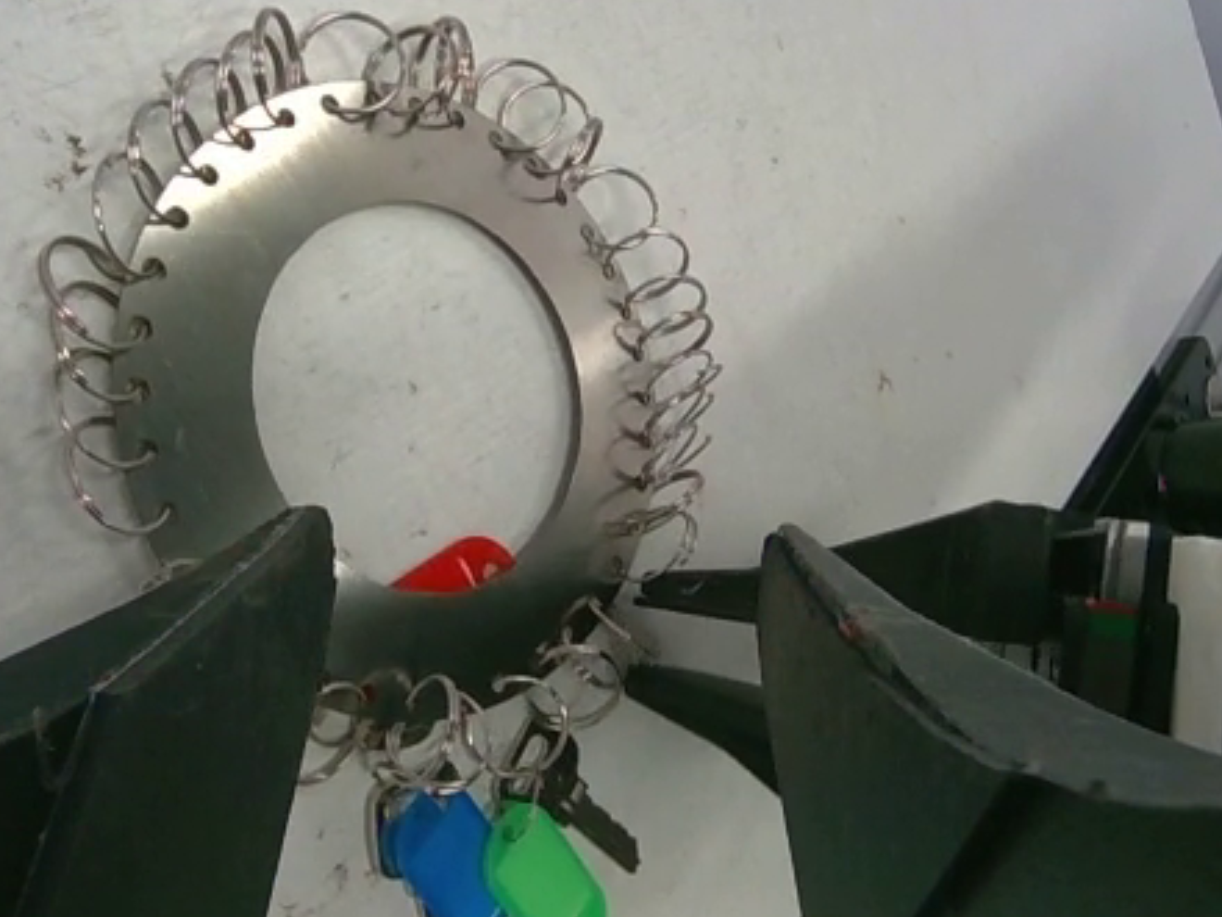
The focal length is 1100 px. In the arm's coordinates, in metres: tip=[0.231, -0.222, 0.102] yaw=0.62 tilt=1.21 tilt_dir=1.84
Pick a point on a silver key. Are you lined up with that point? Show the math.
Silver key: at (381, 798)
Spot straight below the gripper: (253, 562)
Offset right in the image ≈ 0.033 m
Offset up in the image ≈ -0.048 m
Image right, in the arm's axes = (cos(yaw), sin(yaw)) = (cos(0.62), sin(0.62)) = (0.814, 0.581)
Image up, in the arm's axes = (-sin(yaw), cos(yaw)) = (-0.581, 0.814)
Move = offset right × image right + offset up × image up = 0.033 × (0.814, 0.581) + (-0.048) × (-0.581, 0.814) = (0.055, -0.020) m
Goal = tip + move = (0.231, -0.222) + (0.055, -0.020) = (0.286, -0.242) m
Distance to move = √(0.055² + (-0.020)²) = 0.059 m
Lined up (within 0.02 m)? 0.059 ≥ 0.02, so no
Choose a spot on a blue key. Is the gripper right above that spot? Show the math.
Blue key: at (431, 846)
Spot straight below the gripper: (253, 562)
Offset right in the image ≈ 0.043 m
Offset up in the image ≈ -0.057 m
Image right, in the arm's axes = (cos(yaw), sin(yaw)) = (cos(0.62), sin(0.62)) = (0.814, 0.581)
Image up, in the arm's axes = (-sin(yaw), cos(yaw)) = (-0.581, 0.814)
Move = offset right × image right + offset up × image up = 0.043 × (0.814, 0.581) + (-0.057) × (-0.581, 0.814) = (0.068, -0.021) m
Goal = tip + move = (0.231, -0.222) + (0.068, -0.021) = (0.299, -0.243) m
Distance to move = √(0.068² + (-0.021)²) = 0.071 m
Lined up (within 0.02 m)? 0.071 ≥ 0.02, so no
